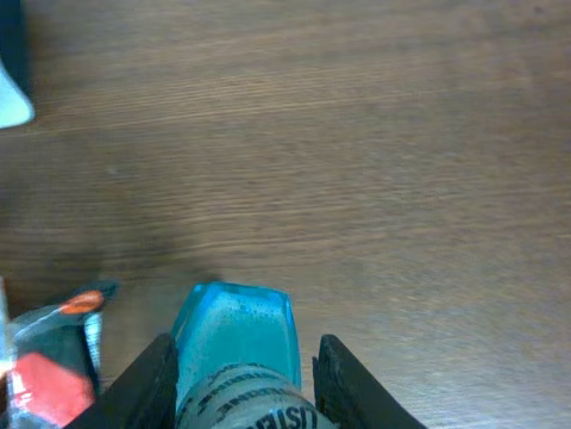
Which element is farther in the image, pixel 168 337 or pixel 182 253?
pixel 182 253

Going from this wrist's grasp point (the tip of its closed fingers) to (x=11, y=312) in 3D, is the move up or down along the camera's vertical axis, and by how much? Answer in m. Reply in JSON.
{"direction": "down", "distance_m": 0.027}

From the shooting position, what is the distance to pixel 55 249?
234mm

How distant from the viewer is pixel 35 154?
0.812 feet

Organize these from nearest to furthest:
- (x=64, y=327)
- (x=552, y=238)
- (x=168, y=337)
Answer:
(x=168, y=337) → (x=64, y=327) → (x=552, y=238)

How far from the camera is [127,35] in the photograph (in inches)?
10.81

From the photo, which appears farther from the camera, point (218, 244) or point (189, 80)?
point (189, 80)

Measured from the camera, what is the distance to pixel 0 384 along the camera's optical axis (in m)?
0.182

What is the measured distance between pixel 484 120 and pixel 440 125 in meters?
0.031

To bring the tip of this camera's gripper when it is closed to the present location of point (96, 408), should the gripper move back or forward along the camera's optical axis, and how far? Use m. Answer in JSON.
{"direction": "back", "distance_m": 0.037}

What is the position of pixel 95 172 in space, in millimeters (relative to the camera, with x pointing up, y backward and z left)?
(29, -248, 128)

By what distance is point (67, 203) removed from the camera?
0.242 meters

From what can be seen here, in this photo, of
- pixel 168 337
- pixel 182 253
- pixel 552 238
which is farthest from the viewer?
pixel 552 238

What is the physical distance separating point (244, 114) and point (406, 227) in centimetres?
13.1

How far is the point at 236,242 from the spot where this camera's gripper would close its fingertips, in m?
0.153

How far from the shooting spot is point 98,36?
0.894 feet

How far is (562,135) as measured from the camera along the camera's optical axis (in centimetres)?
28.1

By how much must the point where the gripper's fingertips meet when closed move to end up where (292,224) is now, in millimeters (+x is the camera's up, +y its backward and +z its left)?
(28, -156, -14)

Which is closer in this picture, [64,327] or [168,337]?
[168,337]

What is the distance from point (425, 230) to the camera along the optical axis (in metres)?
0.256

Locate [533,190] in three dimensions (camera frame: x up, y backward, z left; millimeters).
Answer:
(16, -269, -161)

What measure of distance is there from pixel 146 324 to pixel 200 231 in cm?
6.6

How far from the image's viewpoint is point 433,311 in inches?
9.62

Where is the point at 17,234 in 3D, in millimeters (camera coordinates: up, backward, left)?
(-13, -234, 175)

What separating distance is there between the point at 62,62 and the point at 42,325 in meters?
0.190

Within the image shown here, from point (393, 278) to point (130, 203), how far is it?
17.5 centimetres
